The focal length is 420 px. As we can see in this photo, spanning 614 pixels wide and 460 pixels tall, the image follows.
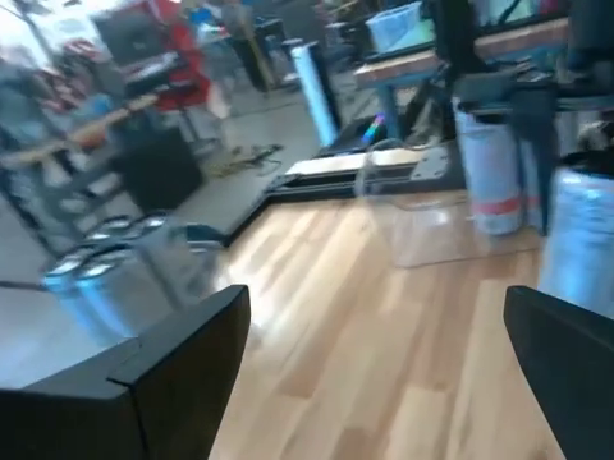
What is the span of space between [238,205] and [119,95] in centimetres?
170.0

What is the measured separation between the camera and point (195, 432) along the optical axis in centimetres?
7.9

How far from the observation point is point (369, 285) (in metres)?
0.489

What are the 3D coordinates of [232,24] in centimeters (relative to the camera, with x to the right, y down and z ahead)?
(-78.3, -218.1, 449.0)

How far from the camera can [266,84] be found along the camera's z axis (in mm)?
4806

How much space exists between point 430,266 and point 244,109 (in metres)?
4.563

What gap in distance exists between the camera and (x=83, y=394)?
0.187 ft

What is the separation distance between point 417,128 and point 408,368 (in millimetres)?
1846

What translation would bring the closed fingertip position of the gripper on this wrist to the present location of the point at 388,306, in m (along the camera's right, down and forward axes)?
(0.069, 0.064, 0.341)

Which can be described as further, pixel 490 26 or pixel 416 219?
pixel 490 26

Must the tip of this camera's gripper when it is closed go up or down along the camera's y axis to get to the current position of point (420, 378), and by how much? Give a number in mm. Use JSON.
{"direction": "down", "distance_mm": 111}

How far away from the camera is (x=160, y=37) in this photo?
4.079m

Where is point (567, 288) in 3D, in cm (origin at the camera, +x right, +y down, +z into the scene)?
(16.2, 3.6, 24.2)

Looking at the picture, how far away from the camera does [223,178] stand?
395.7 cm

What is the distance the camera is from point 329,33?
164.09 inches

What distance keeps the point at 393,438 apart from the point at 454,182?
38.8 centimetres

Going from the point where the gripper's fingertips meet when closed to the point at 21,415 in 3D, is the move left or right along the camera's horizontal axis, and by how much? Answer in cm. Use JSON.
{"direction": "left", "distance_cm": 4.8}

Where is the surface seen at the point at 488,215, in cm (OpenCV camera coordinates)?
(21.2, -1.7, 46.6)

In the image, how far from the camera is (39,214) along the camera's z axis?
3528mm

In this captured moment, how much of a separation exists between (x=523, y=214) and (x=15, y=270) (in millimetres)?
4002

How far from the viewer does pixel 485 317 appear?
15.15 inches

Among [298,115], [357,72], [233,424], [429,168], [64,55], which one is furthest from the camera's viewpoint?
[298,115]

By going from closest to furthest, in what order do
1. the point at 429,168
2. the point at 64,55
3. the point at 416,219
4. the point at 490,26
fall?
the point at 416,219
the point at 429,168
the point at 490,26
the point at 64,55

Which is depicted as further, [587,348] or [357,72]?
[357,72]

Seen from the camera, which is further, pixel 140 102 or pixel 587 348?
pixel 140 102

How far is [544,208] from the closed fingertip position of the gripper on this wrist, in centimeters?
20.3

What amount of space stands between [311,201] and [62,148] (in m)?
3.374
